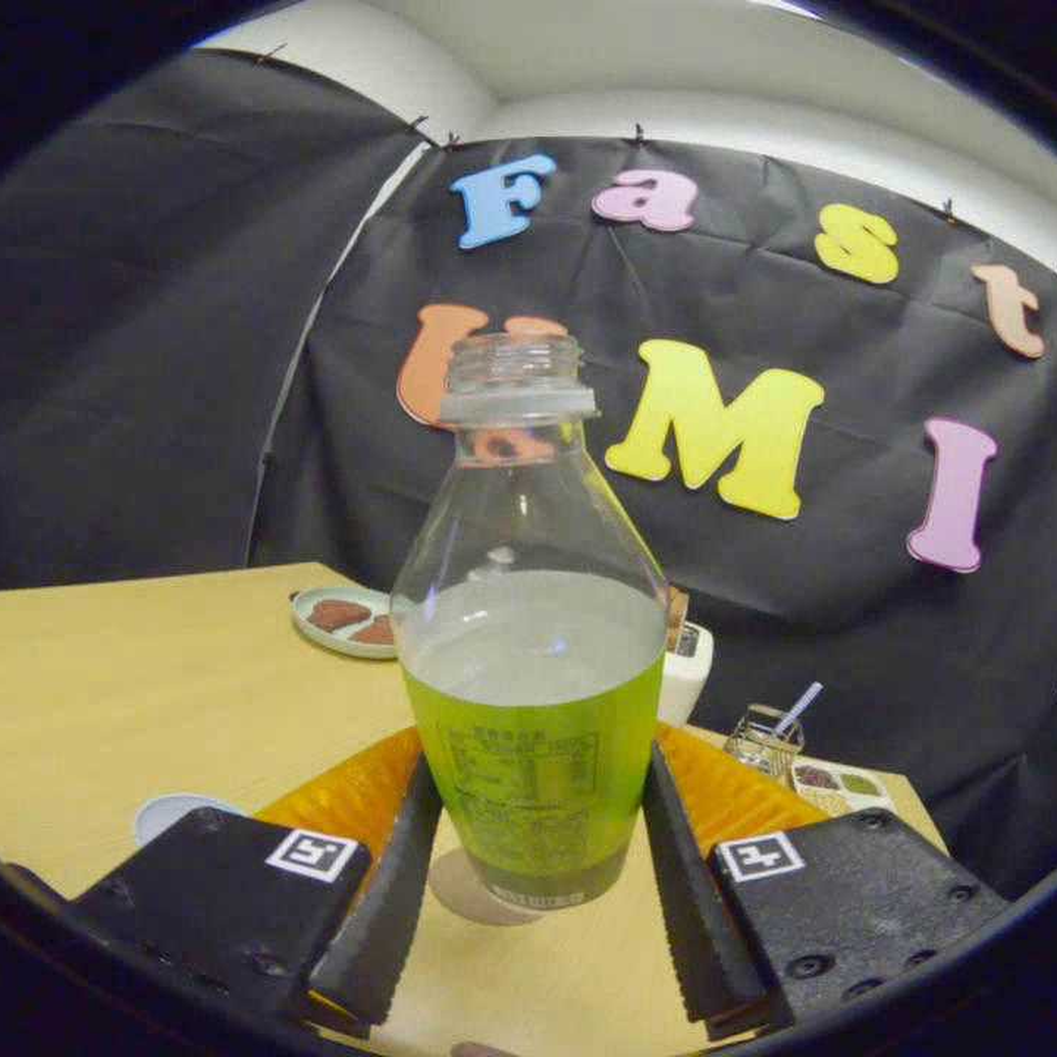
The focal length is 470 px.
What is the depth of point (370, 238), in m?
0.88
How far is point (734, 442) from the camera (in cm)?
70.6
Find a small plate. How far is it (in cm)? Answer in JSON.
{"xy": [335, 640], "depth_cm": 57.4}
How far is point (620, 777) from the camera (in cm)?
10.2
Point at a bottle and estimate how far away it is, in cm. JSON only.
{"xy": [530, 592], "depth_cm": 9.1}
